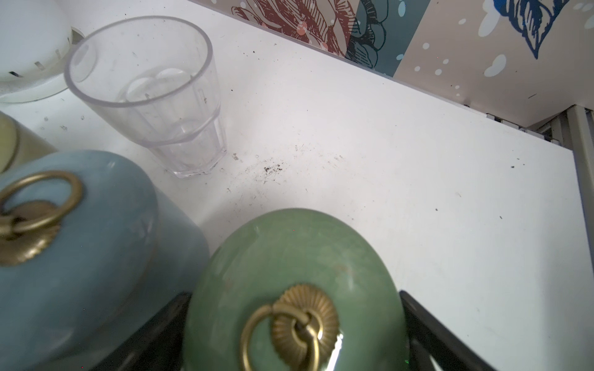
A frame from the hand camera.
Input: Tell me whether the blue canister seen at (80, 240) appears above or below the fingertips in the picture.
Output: Above.
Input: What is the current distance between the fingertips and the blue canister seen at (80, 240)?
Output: Approx. 8.5 centimeters.
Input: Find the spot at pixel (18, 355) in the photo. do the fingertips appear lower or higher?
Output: Higher.
